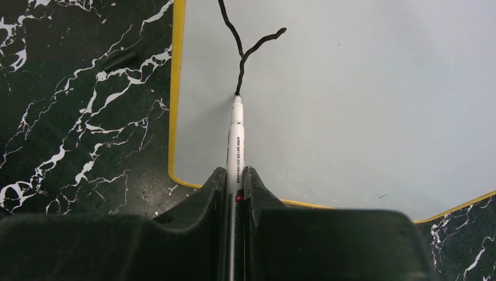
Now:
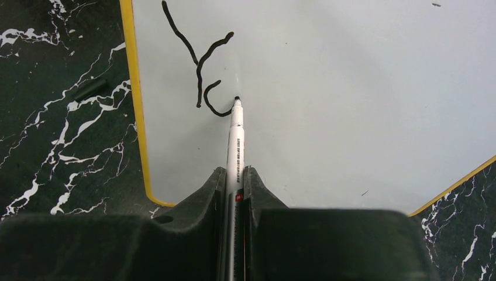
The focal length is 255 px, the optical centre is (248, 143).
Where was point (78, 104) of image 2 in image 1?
[107, 75]
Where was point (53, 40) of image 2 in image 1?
[86, 5]
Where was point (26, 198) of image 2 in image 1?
[53, 162]
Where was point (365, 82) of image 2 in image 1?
[411, 92]
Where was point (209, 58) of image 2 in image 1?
[255, 52]
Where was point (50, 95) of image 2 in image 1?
[80, 63]
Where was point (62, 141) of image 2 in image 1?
[89, 110]
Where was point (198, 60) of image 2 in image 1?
[244, 51]
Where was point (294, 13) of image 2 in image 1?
[354, 15]
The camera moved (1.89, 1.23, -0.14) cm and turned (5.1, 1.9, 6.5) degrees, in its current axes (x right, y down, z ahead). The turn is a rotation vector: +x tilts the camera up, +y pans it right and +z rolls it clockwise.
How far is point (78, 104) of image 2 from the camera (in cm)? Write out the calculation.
Same point in image 1: (107, 75)
Lens distortion: small
Corrected for the turn = (107, 75) rotated by (-5.1, -1.9, -6.5) degrees = (93, 114)
Shift in x = 93 − 78 = 15 px
Pixels from centre = 93 − 248 = -155 px
Depth = (focal length × move right − pixels from centre × move ahead) / shift = (255 × 1.89 − (-155) × (-0.14)) / 15 = (481.95 − 21.7) / 15 = 460.25 / 15 = 30.7 cm
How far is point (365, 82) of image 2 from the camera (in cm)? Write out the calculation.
Same point in image 1: (411, 92)
Lens distortion: small
Corrected for the turn = (411, 92) rotated by (-5.1, -1.9, -6.5) degrees = (392, 99)
Shift in x = 392 − 365 = 27 px
Pixels from centre = 392 − 248 = 144 px
Depth = (focal length × move right − pixels from centre × move ahead) / shift = (255 × 1.89 − 144 × (-0.14)) / 27 = (481.95 − (-20.16)) / 27 = 502.11 / 27 = 18.6 cm
